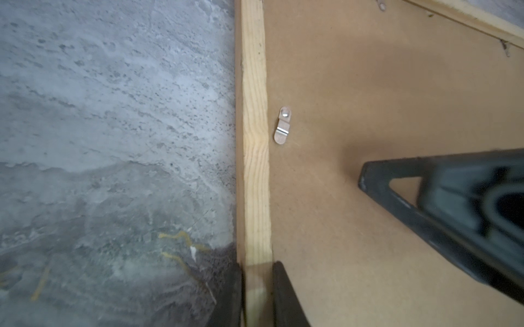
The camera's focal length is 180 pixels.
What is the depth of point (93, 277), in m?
0.09
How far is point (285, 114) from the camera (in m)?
0.12
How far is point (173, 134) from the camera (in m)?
0.10
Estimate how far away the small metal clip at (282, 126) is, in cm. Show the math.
Real span ≈ 2.4 cm
Edges: (278, 144), (287, 107)
Span in pixels = √((287 − 278)² + (144 − 107)²) = 38 px
Depth = focal length × real span ÷ span in pixels = 180 × 2.4 ÷ 38 = 11.4 cm
